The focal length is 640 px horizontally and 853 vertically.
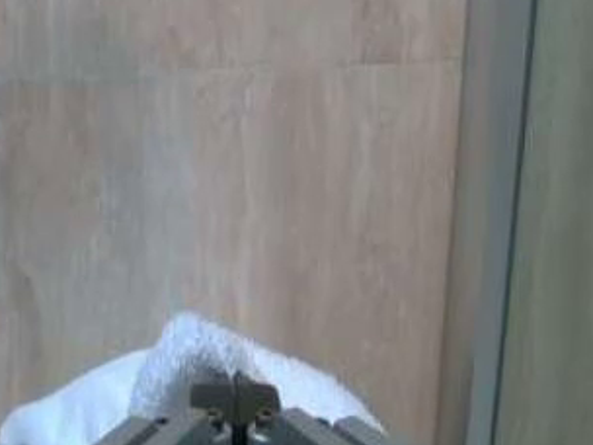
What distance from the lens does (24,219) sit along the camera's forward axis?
0.435 meters

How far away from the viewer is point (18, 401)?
1.516 feet

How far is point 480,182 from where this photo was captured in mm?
517

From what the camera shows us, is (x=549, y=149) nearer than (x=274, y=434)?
No

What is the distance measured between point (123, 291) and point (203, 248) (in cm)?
6.6

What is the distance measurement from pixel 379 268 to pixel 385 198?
4.5cm

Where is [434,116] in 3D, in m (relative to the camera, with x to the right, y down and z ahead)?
(0.107, -0.064, 0.525)

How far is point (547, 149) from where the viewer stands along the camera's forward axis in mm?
551

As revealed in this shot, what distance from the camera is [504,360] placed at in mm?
558

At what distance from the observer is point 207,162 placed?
0.472 m

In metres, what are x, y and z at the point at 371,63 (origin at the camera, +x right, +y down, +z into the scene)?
(0.055, -0.092, 0.498)

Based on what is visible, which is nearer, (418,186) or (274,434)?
(274,434)

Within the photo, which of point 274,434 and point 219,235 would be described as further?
point 219,235

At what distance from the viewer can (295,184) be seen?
1.636 feet

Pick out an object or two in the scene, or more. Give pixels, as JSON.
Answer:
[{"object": "towel", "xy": [82, 434]}]

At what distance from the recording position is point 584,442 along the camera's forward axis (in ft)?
2.086

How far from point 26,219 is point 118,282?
0.077 m

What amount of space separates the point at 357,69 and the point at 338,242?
0.345 ft
